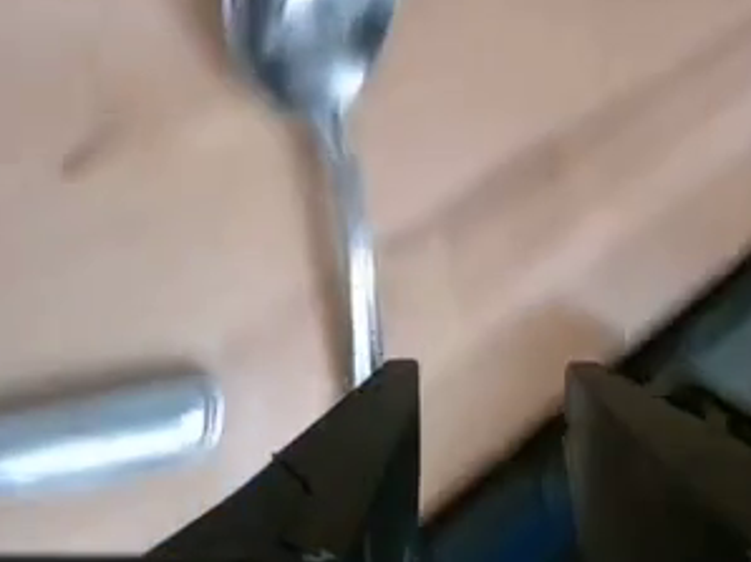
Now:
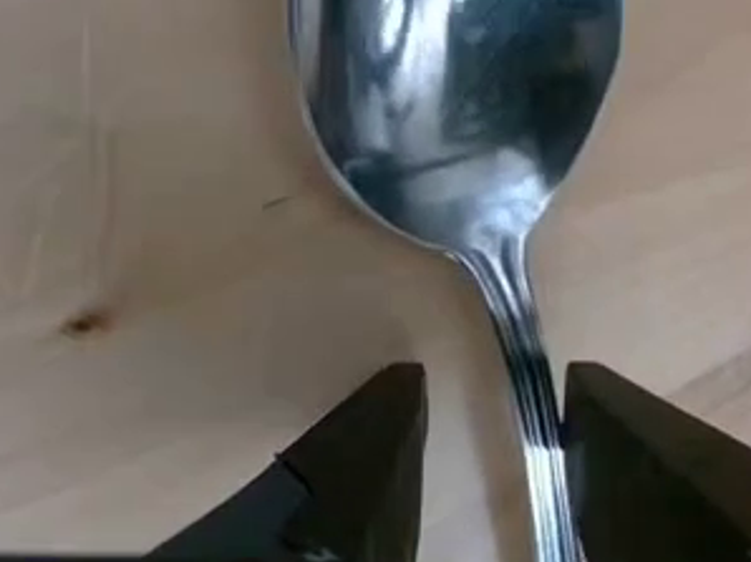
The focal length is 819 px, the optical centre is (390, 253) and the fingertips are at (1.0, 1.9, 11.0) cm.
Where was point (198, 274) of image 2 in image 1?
[151, 128]
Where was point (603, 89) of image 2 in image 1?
[388, 24]
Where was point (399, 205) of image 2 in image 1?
[282, 91]
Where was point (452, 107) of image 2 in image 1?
[307, 25]
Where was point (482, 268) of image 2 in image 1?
[321, 127]
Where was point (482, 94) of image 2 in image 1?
[329, 26]
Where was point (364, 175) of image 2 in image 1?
[259, 66]
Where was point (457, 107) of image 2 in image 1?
[309, 25]
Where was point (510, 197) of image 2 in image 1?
[340, 90]
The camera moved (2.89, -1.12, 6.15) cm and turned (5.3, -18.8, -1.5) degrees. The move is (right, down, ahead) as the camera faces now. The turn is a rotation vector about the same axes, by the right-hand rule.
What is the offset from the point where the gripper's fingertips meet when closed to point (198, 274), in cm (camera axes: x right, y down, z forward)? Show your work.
In image 1: (151, 128)
Lens distortion: small
With the camera's turn undone = (151, 128) rotated by (-5.3, 18.8, 1.5) degrees = (429, 206)
Shift in x = 429 − 198 = 231 px
Pixels from centre = 429 − 390 = 39 px
Depth = (focal length × move right − pixels from centre × move ahead) ÷ shift = (819 × 2.89 − 39 × 6.15) ÷ 231 = (2366.91 − 239.85) ÷ 231 = 2127.06 ÷ 231 = 9.2 cm
Right of the camera = (x − centre x) × depth ÷ focal length = (198 − 390) × 9.2 ÷ 819 = -2.2 cm
Down from the camera = (y − centre y) × depth ÷ focal length = (274 − 253) × 9.2 ÷ 819 = 0.2 cm
From the fingertips = (right, down, depth) − fingertips = (-2.2, 0.2, 9.2) − (1.0, 1.9, 11.0) = (-3.2, -1.7, -1.8) cm
Between the fingers? no
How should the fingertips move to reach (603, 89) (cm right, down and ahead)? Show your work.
In image 1: (388, 24)
Lens distortion: small
With the camera's turn undone = (388, 24) rotated by (-5.3, 18.8, 1.5) degrees = (669, 98)
Shift in x = 669 − 603 = 66 px
Pixels from centre = 669 − 390 = 279 px
Depth = (focal length × move right − pixels from centre × move ahead) ÷ shift = (819 × 2.89 − 279 × 6.15) ÷ 66 = (2366.91 − 1715.85) ÷ 66 = 651.06 ÷ 66 = 9.9 cm
Right of the camera = (x − centre x) × depth ÷ focal length = (603 − 390) × 9.9 ÷ 819 = 2.6 cm
Down from the camera = (y − centre y) × depth ÷ focal length = (89 − 253) × 9.9 ÷ 819 = -2.0 cm
From the fingertips = (right, down, depth) − fingertips = (2.6, -2.0, 9.9) − (1.0, 1.9, 11.0) = (1.6, -3.9, -1.1) cm
Between the fingers? no
